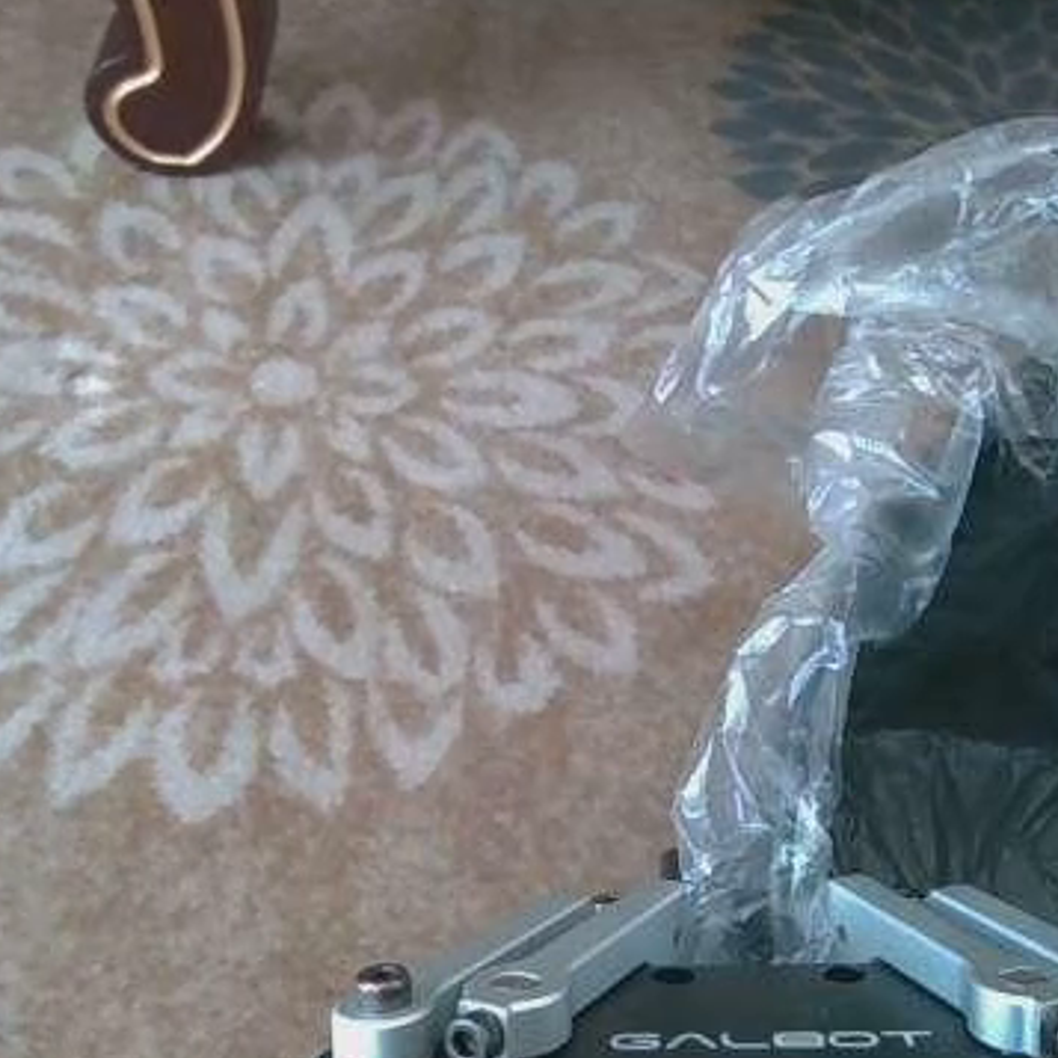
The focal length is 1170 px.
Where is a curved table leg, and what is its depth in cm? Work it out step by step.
Location: (176, 78)
Endpoints: (111, 22), (274, 12)
Apparent size = sqrt((274 - 111)^2 + (22 - 12)^2) = 163 px
Physical size ≈ 7.6 cm
Depth = focal length * physical size / apparent size = 1170 * 7.6 / 163 = 54.6 cm
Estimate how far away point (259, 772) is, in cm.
46.5
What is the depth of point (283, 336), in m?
0.578
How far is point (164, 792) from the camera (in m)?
0.454
